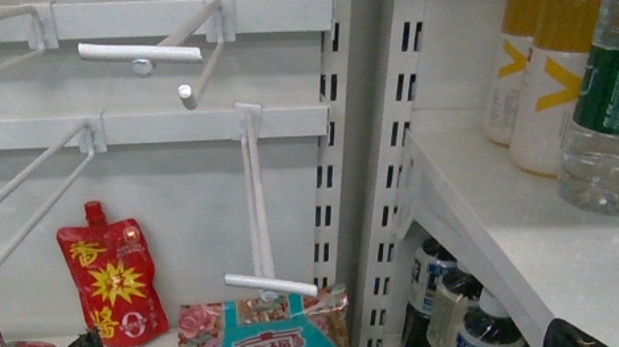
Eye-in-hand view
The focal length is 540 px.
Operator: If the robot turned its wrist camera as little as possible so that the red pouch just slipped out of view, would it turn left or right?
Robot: right
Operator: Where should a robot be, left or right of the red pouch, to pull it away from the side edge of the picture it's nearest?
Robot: right
